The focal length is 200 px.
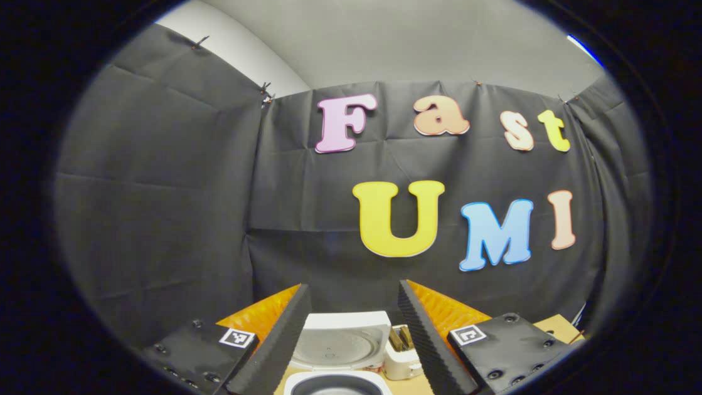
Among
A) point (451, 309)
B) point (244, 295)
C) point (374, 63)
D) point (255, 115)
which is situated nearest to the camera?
point (451, 309)

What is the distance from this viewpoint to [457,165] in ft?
2.44

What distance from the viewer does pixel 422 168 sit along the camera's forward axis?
30.58 inches

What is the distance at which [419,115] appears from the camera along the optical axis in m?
0.81

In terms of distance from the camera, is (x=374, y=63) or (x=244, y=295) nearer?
(x=244, y=295)

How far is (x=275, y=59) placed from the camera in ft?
5.73

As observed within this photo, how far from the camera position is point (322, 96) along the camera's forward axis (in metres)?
0.96

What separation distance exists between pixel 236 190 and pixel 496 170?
3.890 ft

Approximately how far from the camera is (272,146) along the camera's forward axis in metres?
0.96

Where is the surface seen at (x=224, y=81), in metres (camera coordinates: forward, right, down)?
(0.703, -0.644, -0.669)

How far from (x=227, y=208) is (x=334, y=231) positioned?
0.50 m

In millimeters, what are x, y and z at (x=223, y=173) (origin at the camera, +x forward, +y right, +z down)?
(765, -576, -120)

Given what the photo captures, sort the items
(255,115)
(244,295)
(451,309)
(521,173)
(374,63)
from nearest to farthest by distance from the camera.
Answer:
(451,309)
(521,173)
(244,295)
(255,115)
(374,63)

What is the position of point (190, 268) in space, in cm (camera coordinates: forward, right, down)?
(53.8, -61.7, 30.6)

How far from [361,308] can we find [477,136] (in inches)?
39.78

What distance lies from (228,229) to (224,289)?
318mm

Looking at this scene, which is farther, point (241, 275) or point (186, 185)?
point (241, 275)

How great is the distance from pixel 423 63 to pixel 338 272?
251.6 cm

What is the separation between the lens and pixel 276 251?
856 mm

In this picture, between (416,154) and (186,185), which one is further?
(416,154)

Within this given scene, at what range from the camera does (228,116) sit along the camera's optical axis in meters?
0.77

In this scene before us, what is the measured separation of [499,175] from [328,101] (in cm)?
91.8

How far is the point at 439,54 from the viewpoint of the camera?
59.73 inches
